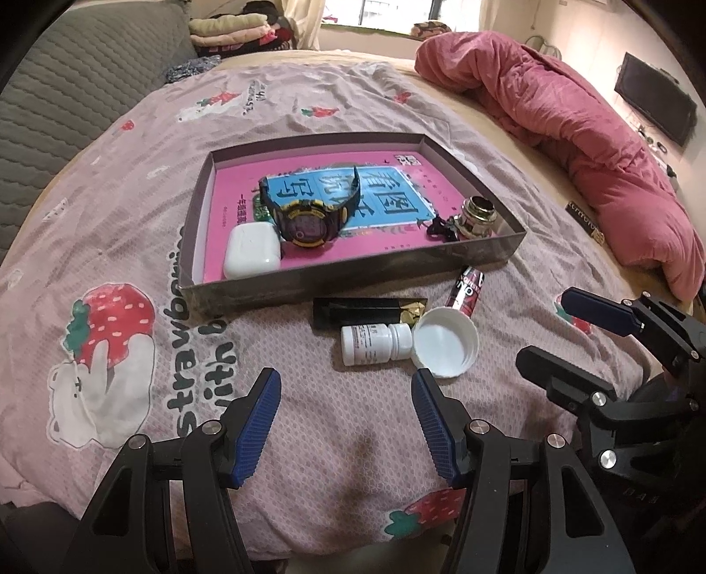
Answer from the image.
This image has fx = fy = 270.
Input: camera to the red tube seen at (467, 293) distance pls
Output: 21.5 cm
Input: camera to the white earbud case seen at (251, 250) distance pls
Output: 19.2 cm
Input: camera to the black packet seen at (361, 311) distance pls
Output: 19.2 cm
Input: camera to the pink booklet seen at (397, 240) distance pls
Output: 23.8 cm
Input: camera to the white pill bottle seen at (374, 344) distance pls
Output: 17.5 cm
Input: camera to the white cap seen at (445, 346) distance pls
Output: 18.7 cm
